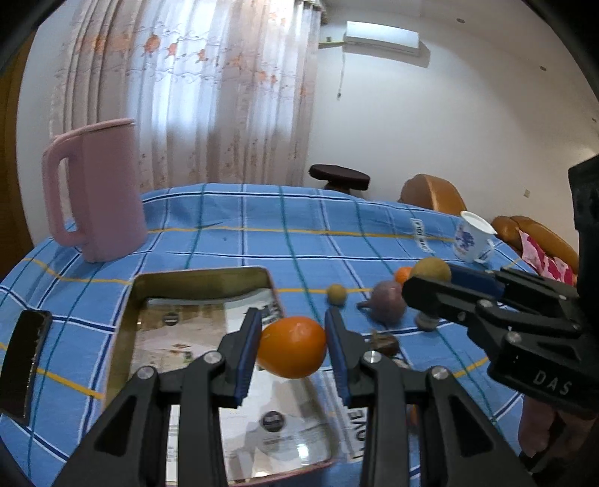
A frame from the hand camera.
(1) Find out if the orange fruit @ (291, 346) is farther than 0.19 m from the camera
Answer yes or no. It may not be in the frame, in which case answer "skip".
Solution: No.
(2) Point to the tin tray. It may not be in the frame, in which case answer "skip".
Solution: (157, 284)
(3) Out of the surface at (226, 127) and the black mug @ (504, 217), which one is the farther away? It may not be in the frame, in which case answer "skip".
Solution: skip
